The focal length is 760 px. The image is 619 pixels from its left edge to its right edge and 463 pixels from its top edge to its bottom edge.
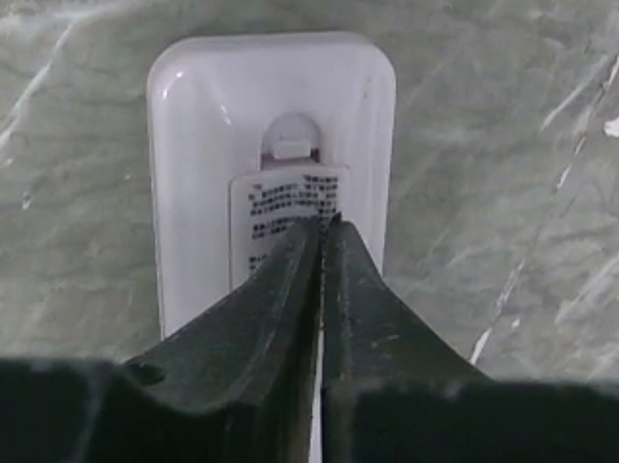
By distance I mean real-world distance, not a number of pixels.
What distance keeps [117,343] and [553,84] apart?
0.121m

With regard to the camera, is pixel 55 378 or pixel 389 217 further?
pixel 389 217

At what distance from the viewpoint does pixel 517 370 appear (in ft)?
0.739

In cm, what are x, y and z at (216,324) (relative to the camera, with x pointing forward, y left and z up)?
(9.5, 1.1, -1.1)

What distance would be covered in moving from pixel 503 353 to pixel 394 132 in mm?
82

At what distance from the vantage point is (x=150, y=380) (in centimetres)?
7.5

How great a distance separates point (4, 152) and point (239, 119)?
0.048 metres

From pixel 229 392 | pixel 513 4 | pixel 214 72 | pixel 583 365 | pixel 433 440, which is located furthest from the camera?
pixel 583 365

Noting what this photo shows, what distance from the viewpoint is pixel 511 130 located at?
183 millimetres

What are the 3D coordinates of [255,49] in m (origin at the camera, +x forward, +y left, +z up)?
(0.140, 0.010, 0.034)

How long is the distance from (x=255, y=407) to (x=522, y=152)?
0.459 feet

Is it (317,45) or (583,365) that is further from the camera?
(583,365)

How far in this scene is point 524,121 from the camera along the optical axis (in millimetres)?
183

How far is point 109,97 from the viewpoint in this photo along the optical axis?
15.2cm

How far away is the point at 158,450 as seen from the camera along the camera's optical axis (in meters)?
0.040

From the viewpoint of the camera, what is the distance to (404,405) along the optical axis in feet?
0.112

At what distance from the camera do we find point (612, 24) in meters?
0.177

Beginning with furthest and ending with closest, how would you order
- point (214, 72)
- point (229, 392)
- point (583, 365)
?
point (583, 365)
point (214, 72)
point (229, 392)

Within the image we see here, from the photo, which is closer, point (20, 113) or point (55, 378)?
point (55, 378)

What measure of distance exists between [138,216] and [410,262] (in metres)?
0.069

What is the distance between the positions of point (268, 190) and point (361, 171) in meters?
0.020

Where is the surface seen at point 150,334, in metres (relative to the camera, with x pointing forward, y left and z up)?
(0.182, 0.037, -0.023)

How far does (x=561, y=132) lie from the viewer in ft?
0.618
